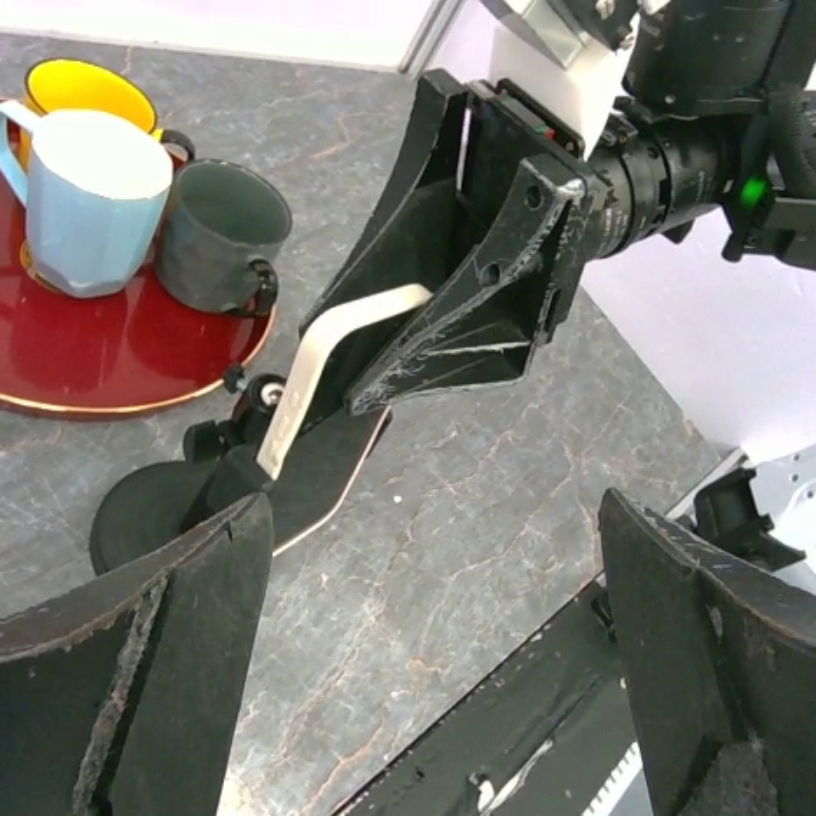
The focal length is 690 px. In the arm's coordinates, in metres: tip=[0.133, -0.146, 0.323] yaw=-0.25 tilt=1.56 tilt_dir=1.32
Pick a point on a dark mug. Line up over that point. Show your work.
Dark mug: pixel (214, 278)
Going straight down, the gripper lands at: (148, 780)
Offset right in the image ≈ -0.049 m, after correcting for the viewing angle (in raw pixels, the point is right of the landing spot)
Offset up in the image ≈ 0.330 m
Image right, in the arm's axes = (cos(yaw), sin(yaw)) = (cos(-0.25), sin(-0.25)) = (0.969, -0.247)
Image up, in the arm's axes = (-sin(yaw), cos(yaw)) = (0.247, 0.969)
Move = offset right · image right + offset up · image up = -0.049 · (0.969, -0.247) + 0.330 · (0.247, 0.969) = (0.034, 0.332) m
Goal = tip + move = (0.133, -0.146) + (0.034, 0.332) = (0.167, 0.186) m
Distance to move = √(0.034² + 0.332²) = 0.334 m
Lined up before moving (within 0.02 m)? 0.334 ≥ 0.02, so no
